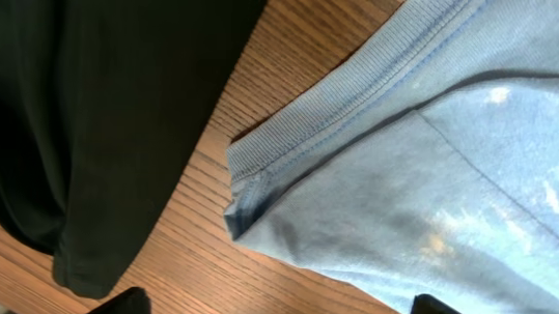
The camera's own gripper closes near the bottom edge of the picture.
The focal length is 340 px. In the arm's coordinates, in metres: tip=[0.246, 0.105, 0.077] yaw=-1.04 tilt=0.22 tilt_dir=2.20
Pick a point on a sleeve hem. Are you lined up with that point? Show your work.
Sleeve hem: pixel (365, 93)
Going straight down, the gripper lands at: (315, 188)
Error right in the image ≈ 0.019 m
Error up in the image ≈ 0.044 m
Image right, in the arm's axes = (cos(yaw), sin(yaw)) = (cos(-1.04), sin(-1.04)) = (0.506, -0.862)
Image up, in the arm's axes = (-sin(yaw), cos(yaw)) = (0.862, 0.506)
Move = error right · image right + error up · image up = 0.019 · (0.506, -0.862) + 0.044 · (0.862, 0.506) = (0.048, 0.006) m
Goal = tip + move = (0.246, 0.105) + (0.048, 0.006) = (0.294, 0.111) m
Distance to move = √(0.048² + 0.006²) = 0.048 m
Lined up (within 0.02 m)? 0.048 ≥ 0.02, so no
